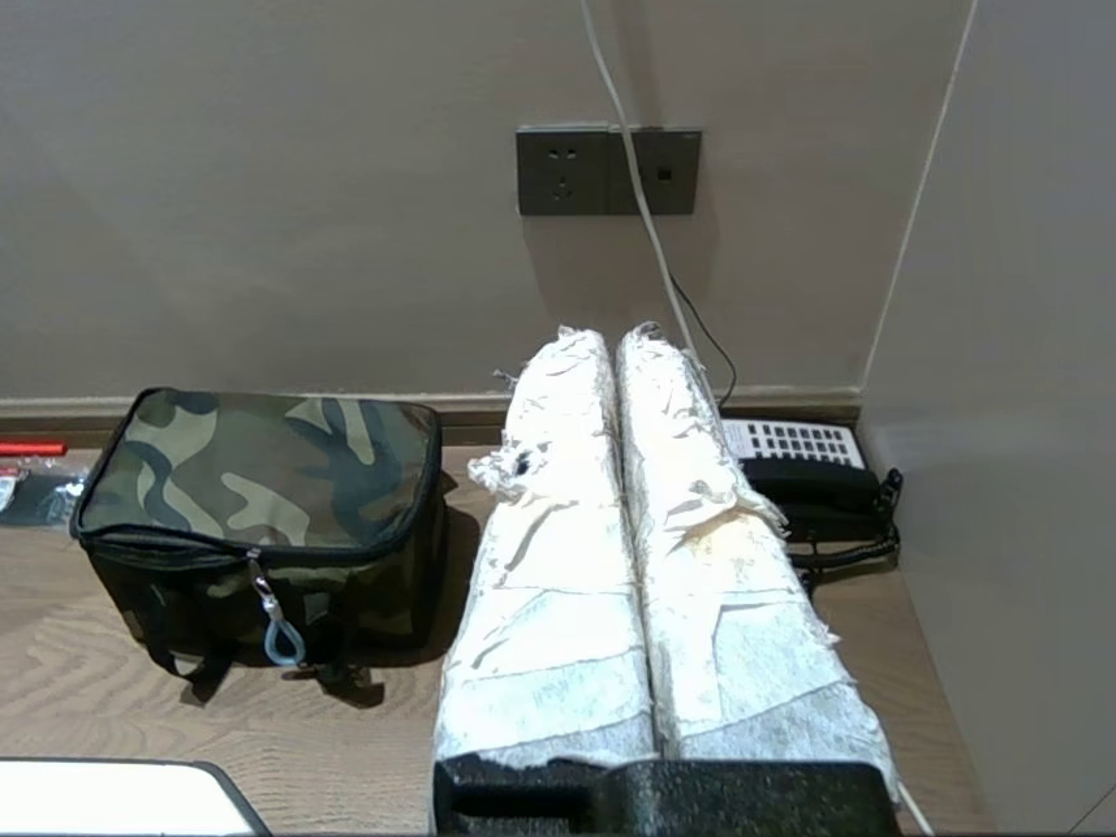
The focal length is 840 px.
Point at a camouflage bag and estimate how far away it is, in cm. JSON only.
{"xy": [259, 523], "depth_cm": 75.0}
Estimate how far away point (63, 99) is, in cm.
76.4
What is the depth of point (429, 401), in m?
1.019
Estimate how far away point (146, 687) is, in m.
0.823
